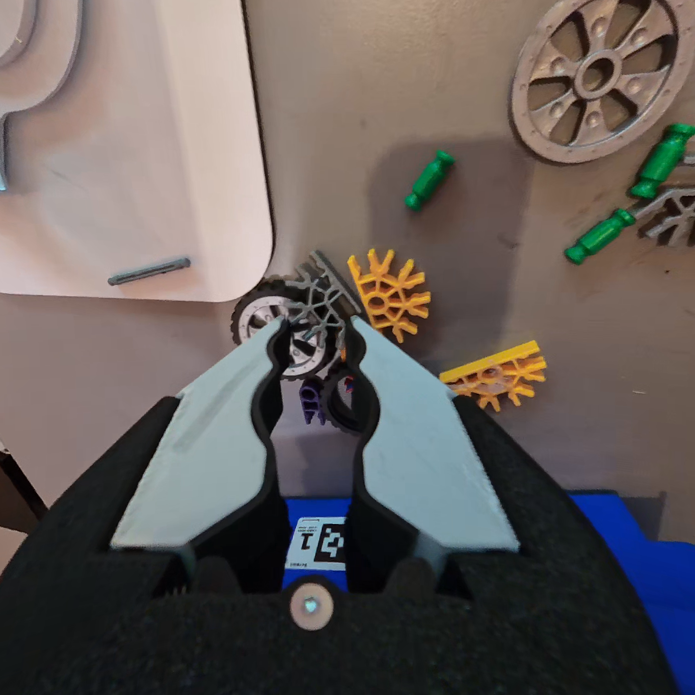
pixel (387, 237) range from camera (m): 0.137
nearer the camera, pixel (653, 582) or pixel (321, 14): pixel (321, 14)
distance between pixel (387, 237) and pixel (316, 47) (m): 0.058
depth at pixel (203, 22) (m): 0.109
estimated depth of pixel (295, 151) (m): 0.127
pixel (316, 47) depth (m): 0.112
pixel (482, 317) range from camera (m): 0.147
